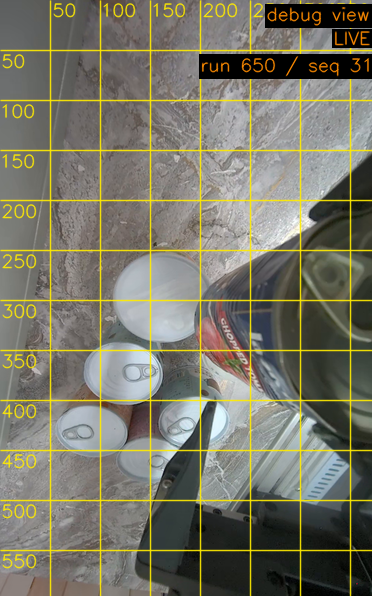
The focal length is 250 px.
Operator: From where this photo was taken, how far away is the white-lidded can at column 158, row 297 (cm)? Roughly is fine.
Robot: 20 cm
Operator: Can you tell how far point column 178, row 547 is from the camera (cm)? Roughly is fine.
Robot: 11 cm
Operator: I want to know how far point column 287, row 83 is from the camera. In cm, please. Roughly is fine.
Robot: 25 cm
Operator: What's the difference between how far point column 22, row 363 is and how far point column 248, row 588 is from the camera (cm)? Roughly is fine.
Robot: 20 cm
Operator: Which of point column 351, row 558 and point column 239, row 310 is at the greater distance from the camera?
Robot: point column 351, row 558
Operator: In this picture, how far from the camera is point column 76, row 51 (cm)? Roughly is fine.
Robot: 23 cm
